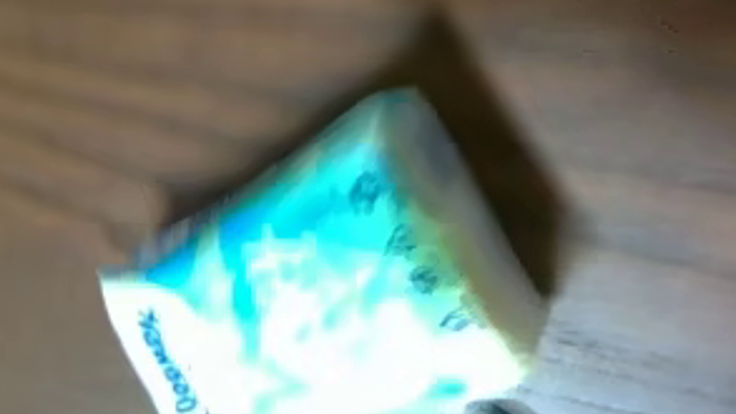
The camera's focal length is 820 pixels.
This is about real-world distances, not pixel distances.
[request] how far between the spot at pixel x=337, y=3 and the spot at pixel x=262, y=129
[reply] My estimate is 3.1 centimeters.
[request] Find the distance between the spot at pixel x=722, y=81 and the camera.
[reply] Roughly 14.6 centimeters.
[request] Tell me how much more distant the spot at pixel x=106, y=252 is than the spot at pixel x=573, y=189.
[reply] By about 3.7 centimeters.
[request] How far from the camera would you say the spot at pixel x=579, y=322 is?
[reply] That's 16.3 centimeters.
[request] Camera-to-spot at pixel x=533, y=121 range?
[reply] The spot at pixel x=533, y=121 sits about 15.6 centimeters away.
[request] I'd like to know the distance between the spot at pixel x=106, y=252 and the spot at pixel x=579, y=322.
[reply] They're about 10.7 centimeters apart.
